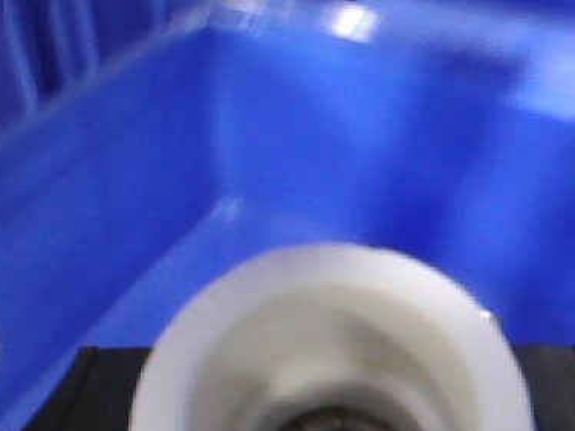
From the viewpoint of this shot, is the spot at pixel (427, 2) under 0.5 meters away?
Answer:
no
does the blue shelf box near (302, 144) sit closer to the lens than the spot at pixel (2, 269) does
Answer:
no
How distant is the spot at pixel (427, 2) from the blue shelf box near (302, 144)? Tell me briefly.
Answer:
Around 0.424 meters.
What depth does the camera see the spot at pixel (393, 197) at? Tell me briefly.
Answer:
About 0.506 meters.
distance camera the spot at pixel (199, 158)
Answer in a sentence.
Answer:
That's 0.543 meters.
